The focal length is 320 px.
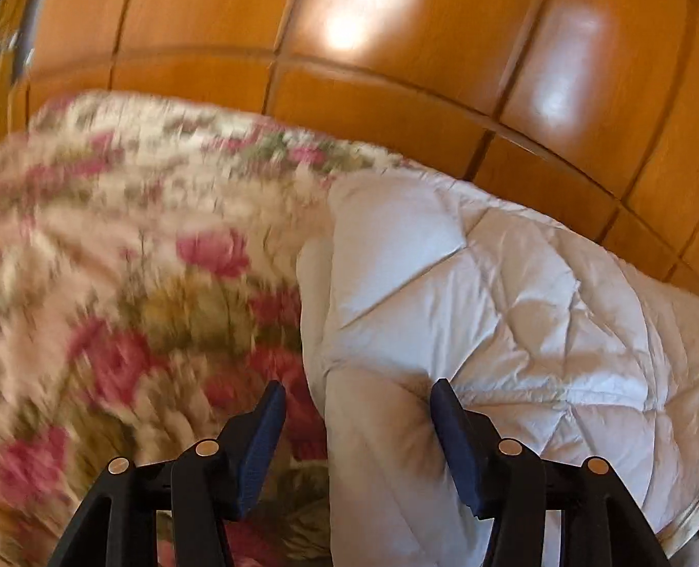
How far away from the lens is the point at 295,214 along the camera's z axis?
0.940 feet

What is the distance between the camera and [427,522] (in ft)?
0.256

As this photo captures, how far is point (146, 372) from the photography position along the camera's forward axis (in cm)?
12.6

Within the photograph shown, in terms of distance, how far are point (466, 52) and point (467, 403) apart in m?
0.543

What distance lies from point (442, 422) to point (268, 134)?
17.89 inches

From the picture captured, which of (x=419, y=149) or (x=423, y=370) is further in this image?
(x=419, y=149)

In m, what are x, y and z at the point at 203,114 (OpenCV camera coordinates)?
(-0.247, -0.292, 0.442)

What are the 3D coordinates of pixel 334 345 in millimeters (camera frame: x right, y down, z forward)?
(-6, 23, 117)

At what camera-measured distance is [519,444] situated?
0.070m

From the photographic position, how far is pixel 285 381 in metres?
0.147

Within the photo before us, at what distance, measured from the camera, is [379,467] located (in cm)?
9.1

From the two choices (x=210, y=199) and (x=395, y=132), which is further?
(x=395, y=132)

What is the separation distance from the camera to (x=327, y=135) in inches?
20.12

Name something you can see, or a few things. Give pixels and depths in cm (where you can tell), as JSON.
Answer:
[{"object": "floral bedspread", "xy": [103, 275], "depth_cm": 16.5}, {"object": "glossy wooden wardrobe", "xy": [411, 70], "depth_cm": 43.5}, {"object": "white quilted garment", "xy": [513, 301]}]

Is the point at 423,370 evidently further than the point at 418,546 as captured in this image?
Yes

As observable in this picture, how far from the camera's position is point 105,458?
0.088 metres

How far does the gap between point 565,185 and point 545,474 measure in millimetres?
653

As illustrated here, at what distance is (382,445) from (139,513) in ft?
0.254
